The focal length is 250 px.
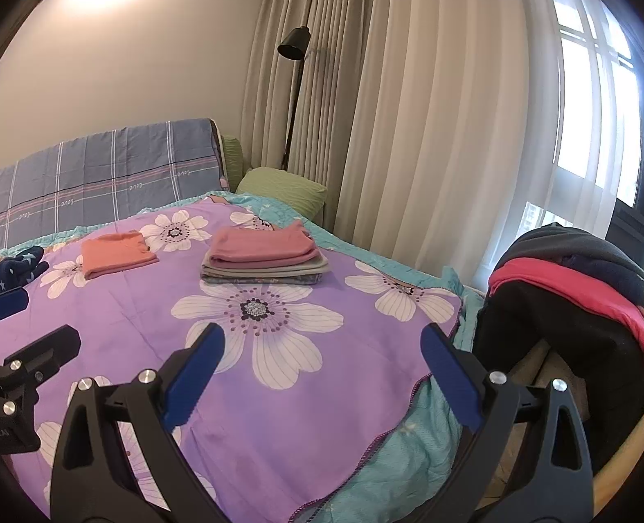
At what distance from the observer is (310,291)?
0.435m

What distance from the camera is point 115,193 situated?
81.9 centimetres

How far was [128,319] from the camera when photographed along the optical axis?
0.948 feet

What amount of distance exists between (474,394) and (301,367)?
25.8cm

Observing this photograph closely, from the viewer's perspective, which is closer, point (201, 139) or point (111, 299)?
point (111, 299)

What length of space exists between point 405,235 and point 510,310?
74.2cm

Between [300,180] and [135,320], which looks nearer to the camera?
[135,320]

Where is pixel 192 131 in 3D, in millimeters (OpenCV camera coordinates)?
(-696, -694, 1090)

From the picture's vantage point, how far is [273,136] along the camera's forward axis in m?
1.282

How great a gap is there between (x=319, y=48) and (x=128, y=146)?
3.403 ft

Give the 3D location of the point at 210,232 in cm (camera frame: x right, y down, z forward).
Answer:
(-34.0, -8.9, 71.4)

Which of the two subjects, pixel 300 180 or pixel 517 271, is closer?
pixel 517 271

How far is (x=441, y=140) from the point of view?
29.55 inches

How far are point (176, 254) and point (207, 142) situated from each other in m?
0.893

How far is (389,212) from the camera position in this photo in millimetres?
990

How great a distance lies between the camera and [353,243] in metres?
1.149

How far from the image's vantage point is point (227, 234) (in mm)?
513

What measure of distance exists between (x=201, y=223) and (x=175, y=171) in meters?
0.536

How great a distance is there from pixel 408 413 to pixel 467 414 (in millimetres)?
232

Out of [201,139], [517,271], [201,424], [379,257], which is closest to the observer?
[201,424]

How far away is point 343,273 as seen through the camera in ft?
1.696

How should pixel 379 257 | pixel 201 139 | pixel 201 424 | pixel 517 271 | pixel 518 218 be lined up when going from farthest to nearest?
pixel 201 139
pixel 518 218
pixel 379 257
pixel 517 271
pixel 201 424

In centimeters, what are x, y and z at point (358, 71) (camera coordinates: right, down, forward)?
(15.9, -83.1, 86.4)
